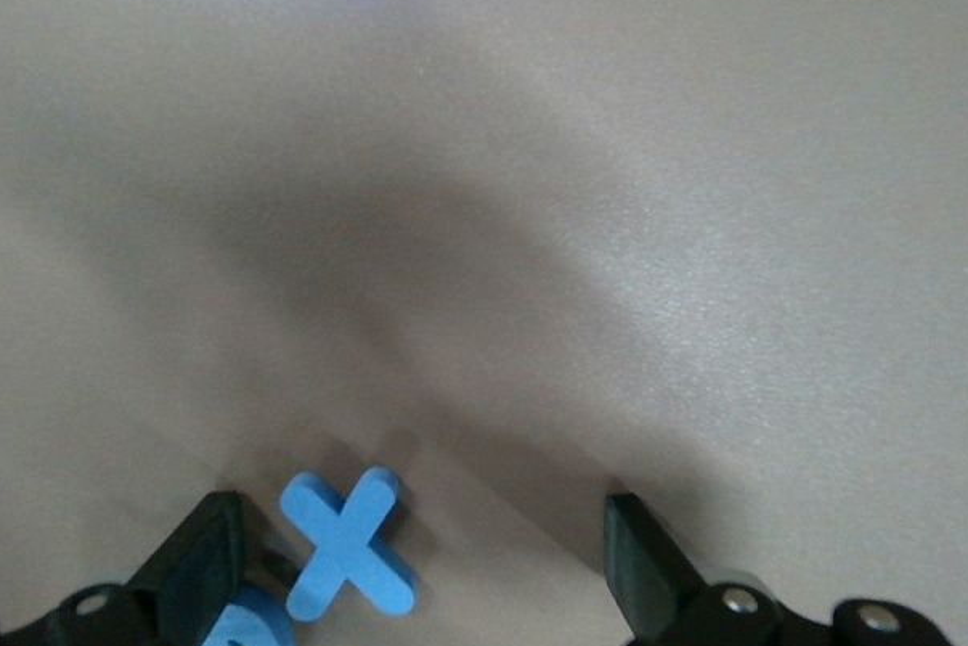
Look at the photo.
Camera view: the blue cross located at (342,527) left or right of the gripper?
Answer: Left
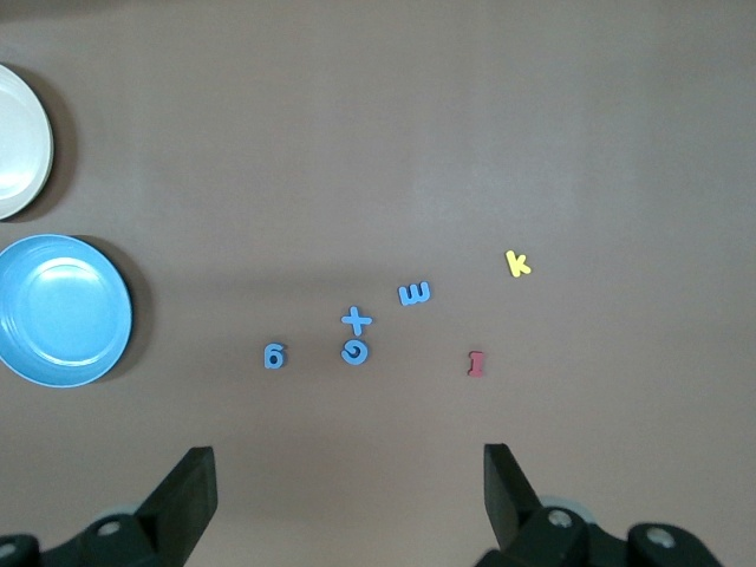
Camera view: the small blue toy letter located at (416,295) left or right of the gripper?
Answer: Right
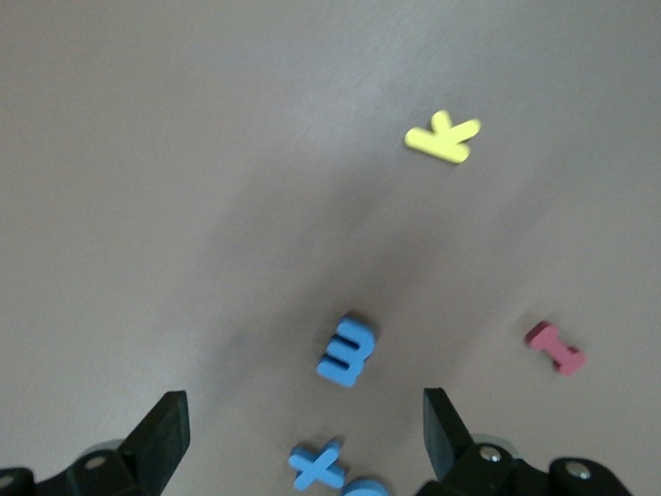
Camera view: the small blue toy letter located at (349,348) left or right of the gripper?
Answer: Right
